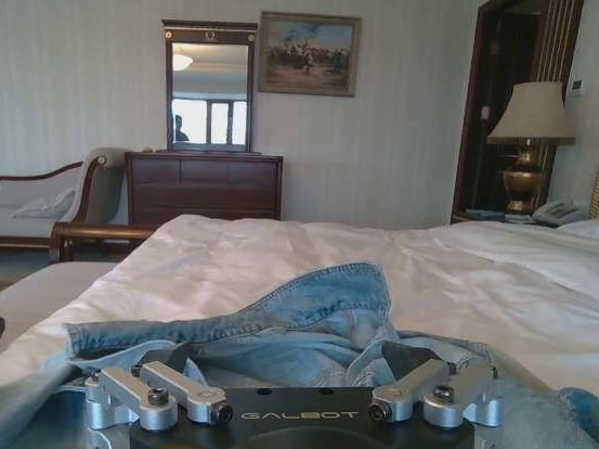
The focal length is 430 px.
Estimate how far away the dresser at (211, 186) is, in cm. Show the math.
Real size ≈ 113.8 cm
Endpoints: (128, 190), (280, 184)
Apparent size = √((280 - 128)² + (190 - 184)²) = 152 px
Distance from the camera = focal length · real size / apparent size = 430 · 113.8 / 152 = 321.9 cm
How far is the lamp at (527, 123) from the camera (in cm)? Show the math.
Real size ≈ 57.0 cm
Endpoints: (518, 85), (541, 184)
Apparent size = √((541 - 518)² + (184 - 85)²) = 102 px
Distance from the camera = focal length · real size / apparent size = 430 · 57.0 / 102 = 240.3 cm
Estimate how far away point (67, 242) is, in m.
1.79
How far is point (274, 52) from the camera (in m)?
3.45
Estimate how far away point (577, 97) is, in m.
2.37
